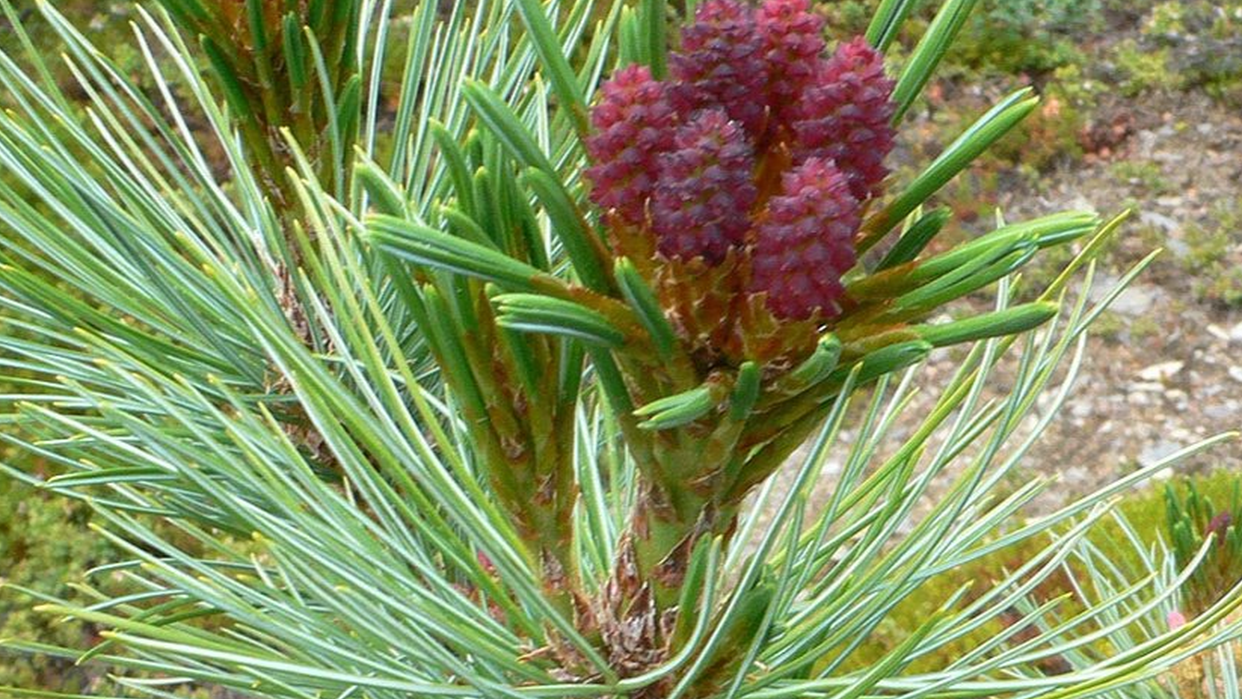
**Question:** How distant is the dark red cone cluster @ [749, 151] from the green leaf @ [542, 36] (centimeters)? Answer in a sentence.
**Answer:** The distance of the green leaf @ [542, 36] from the dark red cone cluster @ [749, 151] is about 3.5 cm.

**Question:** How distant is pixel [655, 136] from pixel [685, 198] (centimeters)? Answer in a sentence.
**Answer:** The distance of pixel [685, 198] from pixel [655, 136] is about 1.0 cm.

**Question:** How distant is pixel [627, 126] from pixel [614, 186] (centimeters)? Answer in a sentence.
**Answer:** The distance of pixel [614, 186] from pixel [627, 126] is about 0.9 cm.

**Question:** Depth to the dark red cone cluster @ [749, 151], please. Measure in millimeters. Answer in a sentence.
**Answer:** From the lens, the dark red cone cluster @ [749, 151] is about 326 mm away.

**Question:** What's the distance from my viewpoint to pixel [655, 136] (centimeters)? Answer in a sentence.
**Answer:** The range from the camera to pixel [655, 136] is 32.3 cm.

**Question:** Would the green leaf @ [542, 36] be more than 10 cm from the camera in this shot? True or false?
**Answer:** True

